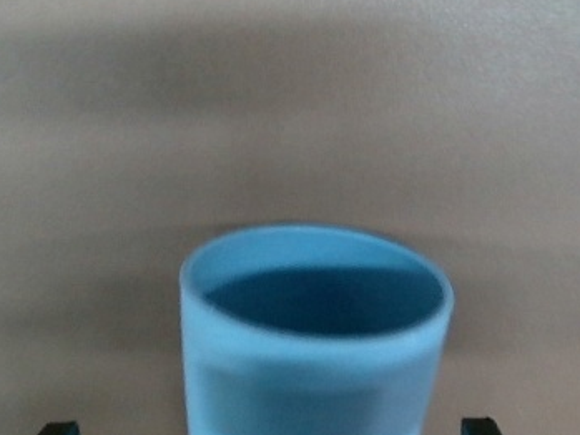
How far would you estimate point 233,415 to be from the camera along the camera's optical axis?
0.551 feet

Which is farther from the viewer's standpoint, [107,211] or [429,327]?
[107,211]

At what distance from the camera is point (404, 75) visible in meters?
0.20

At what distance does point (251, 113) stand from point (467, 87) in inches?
2.77

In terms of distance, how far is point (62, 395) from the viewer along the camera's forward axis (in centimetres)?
24.7

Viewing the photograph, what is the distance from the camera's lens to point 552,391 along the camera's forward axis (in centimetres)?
22.6

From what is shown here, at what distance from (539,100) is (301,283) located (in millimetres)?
97

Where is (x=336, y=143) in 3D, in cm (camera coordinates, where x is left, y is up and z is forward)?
(-1.5, 2.4, 21.1)

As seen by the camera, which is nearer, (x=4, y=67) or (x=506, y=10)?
(x=506, y=10)

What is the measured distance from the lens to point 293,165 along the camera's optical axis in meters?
0.21

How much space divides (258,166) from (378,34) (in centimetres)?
5.8

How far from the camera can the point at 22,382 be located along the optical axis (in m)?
0.25

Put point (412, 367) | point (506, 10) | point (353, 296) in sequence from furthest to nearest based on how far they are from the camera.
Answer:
point (353, 296) > point (506, 10) > point (412, 367)

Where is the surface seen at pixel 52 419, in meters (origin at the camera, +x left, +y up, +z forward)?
(0.091, -0.077, 0.251)

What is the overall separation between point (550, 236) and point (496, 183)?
1.03 inches

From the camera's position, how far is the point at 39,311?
239 mm

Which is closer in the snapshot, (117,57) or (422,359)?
(422,359)

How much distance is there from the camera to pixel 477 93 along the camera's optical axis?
20.2 centimetres

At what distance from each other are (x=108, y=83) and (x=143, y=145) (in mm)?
23

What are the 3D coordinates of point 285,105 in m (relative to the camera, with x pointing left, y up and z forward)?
(0.001, 0.037, 0.210)

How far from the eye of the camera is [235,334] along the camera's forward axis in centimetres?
16.1

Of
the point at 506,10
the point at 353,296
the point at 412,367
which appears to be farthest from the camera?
the point at 353,296

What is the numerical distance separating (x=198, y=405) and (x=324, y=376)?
0.04 meters
